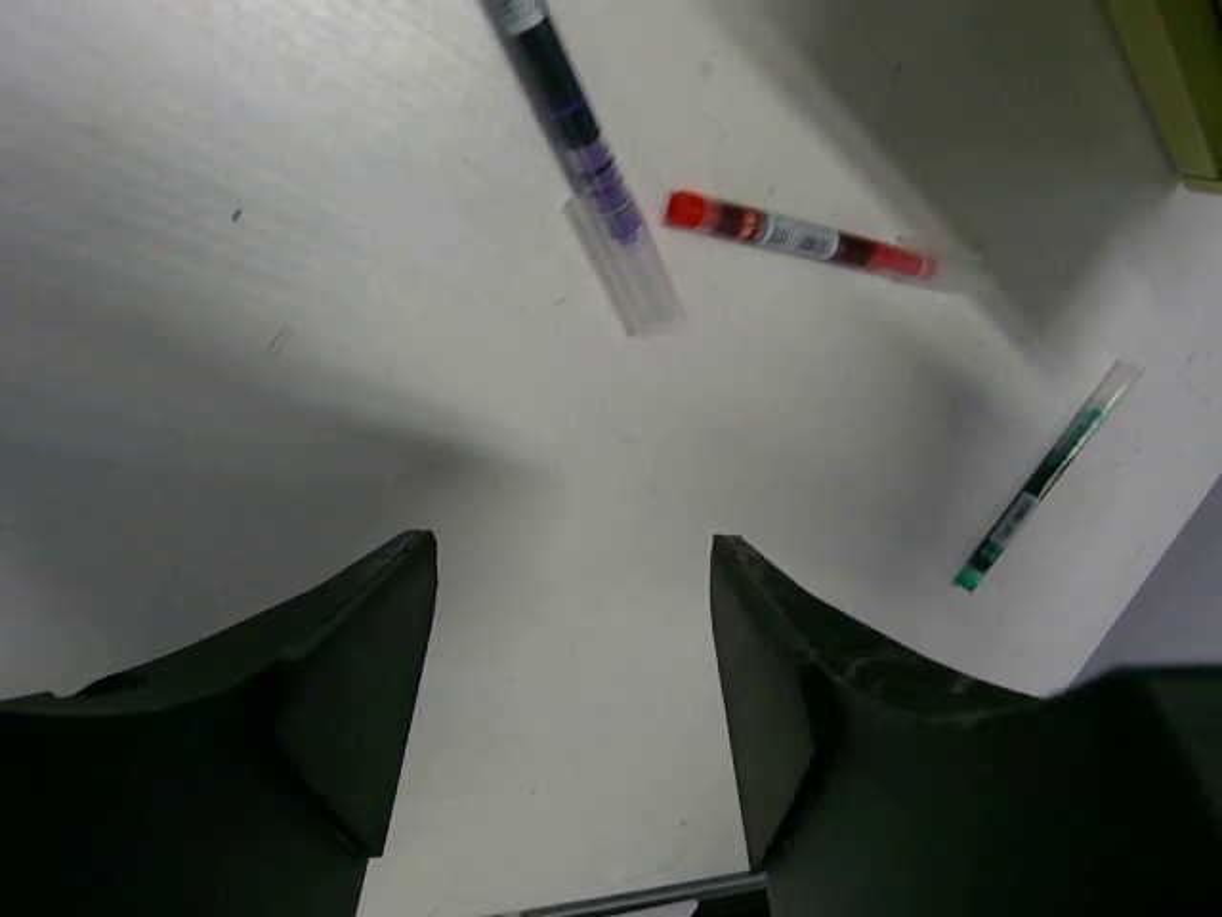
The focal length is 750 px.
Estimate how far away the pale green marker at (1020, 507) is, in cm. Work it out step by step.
Real size: about 14.2 cm
Opposite edges: (960, 587), (1130, 364)
Size in pixels = sqrt((1130 - 960)^2 + (587 - 364)^2) = 280 px
Depth = focal length * real size / size in pixels = 750 * 14.2 / 280 = 38.0 cm
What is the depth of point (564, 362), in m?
0.203
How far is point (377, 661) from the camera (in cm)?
11.0
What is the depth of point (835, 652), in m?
0.087
